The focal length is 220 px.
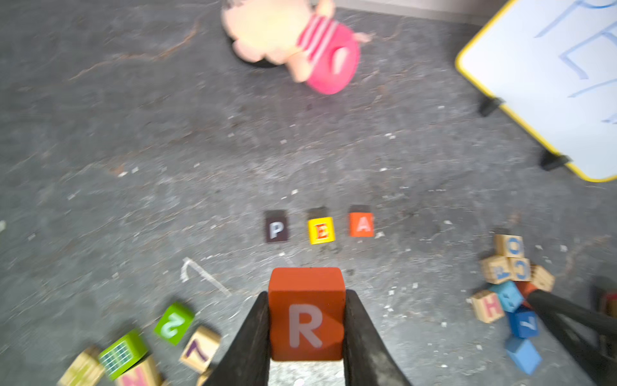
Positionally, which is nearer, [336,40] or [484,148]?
[336,40]

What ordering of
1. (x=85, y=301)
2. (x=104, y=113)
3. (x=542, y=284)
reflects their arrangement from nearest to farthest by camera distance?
(x=85, y=301)
(x=104, y=113)
(x=542, y=284)

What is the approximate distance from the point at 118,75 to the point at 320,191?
0.310 m

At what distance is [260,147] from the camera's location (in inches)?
11.87

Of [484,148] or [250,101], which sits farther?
[484,148]

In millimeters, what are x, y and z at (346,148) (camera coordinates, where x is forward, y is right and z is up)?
(321, 56, 50)

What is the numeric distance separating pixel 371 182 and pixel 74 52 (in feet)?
1.434

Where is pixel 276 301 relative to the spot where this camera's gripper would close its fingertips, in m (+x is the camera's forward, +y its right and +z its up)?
(-0.013, -0.012, 0.008)

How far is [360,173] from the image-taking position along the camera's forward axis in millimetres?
317

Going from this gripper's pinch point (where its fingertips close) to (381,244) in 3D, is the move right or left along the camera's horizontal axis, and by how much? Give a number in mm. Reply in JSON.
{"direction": "right", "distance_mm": 103}

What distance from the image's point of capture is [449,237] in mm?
321

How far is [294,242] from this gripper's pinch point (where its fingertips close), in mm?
193

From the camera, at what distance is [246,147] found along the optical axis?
0.979 feet

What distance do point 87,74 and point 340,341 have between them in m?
0.411

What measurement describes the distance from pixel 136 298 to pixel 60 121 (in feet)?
0.746

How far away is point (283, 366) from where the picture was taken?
258mm

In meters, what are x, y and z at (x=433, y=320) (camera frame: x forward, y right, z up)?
(0.296, 0.172, -0.175)

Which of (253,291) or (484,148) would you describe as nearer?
(253,291)

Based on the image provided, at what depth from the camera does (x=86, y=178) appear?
26.3 cm

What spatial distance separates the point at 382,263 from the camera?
299 millimetres

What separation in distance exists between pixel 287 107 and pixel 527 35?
345mm

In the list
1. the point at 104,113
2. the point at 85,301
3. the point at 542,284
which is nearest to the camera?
the point at 85,301

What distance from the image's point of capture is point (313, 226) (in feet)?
0.900

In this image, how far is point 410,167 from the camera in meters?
0.332

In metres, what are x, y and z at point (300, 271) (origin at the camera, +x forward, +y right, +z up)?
(0.091, -0.003, -0.034)

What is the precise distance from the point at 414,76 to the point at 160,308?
1.561 feet

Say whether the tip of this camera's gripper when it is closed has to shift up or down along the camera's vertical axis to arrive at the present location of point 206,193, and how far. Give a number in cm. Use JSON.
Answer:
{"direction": "up", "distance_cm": 3.9}
